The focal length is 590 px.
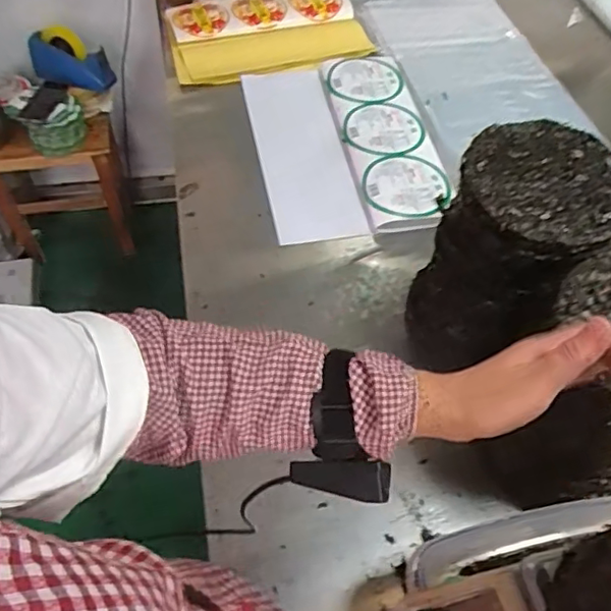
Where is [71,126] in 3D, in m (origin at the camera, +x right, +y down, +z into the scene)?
(-0.583, -0.446, 1.448)

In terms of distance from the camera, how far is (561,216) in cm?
72.0

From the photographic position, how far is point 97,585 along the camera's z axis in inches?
11.32

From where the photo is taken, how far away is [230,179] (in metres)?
1.176

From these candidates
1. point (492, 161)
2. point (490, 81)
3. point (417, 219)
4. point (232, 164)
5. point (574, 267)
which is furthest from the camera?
point (490, 81)

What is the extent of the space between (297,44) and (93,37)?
1.760 feet

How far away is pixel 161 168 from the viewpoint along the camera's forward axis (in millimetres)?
1870

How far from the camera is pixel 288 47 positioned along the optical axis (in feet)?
4.531

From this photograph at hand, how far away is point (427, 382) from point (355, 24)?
1310mm

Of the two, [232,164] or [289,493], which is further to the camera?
[232,164]

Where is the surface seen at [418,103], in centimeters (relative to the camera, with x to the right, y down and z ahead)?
(24.7, -44.5, 131.0)

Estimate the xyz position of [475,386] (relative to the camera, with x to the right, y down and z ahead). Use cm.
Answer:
(11.4, 5.4, 40.1)

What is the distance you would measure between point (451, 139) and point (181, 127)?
0.606 metres

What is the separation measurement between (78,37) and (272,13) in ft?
1.582

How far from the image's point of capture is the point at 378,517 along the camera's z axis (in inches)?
30.88

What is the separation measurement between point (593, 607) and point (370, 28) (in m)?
1.390

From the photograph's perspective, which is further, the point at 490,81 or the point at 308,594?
the point at 490,81

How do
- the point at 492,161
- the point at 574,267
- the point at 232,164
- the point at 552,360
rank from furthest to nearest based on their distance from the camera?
the point at 232,164 → the point at 492,161 → the point at 574,267 → the point at 552,360

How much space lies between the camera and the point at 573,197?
73.6cm

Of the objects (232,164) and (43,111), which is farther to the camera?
(43,111)

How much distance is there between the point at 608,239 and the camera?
2.336ft

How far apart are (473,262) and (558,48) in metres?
1.207

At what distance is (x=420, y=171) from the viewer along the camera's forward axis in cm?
114.3
